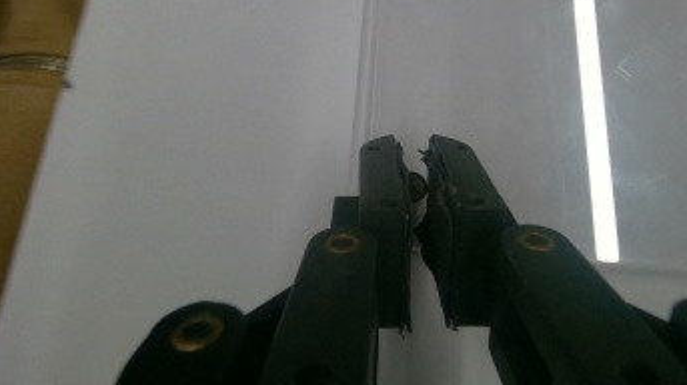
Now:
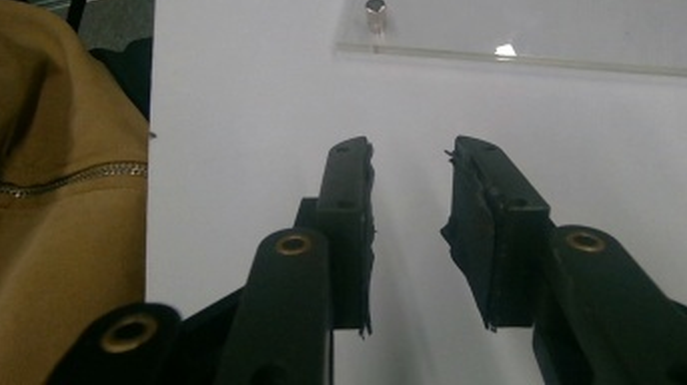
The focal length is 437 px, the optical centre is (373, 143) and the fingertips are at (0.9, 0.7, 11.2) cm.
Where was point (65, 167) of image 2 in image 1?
out of view
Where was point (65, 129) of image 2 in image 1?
out of view
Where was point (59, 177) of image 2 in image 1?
out of view
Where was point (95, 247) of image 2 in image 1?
[4, 153]
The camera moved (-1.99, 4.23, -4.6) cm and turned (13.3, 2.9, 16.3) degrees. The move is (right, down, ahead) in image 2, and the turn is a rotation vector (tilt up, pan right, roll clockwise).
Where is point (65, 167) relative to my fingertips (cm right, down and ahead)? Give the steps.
Match in image 1: out of view, so can't triangulate
Depth ≈ 24.5 cm
Right of the camera ≈ -17.5 cm
Down from the camera ≈ 1.3 cm
Offset = (right, down, depth) − fingertips = (-17.5, 1.3, 24.5) − (0.9, 0.7, 11.2) = (-18.4, 0.6, 13.3) cm
Would closing now pinch that exact spot? no
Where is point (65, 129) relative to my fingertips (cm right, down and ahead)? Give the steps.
Match in image 1: out of view, so can't triangulate
Depth ≈ 25.6 cm
Right of the camera ≈ -18.3 cm
Down from the camera ≈ -0.9 cm
Offset = (right, down, depth) − fingertips = (-18.3, -0.9, 25.6) − (0.9, 0.7, 11.2) = (-19.2, -1.6, 14.4) cm
Would closing now pinch that exact spot? no
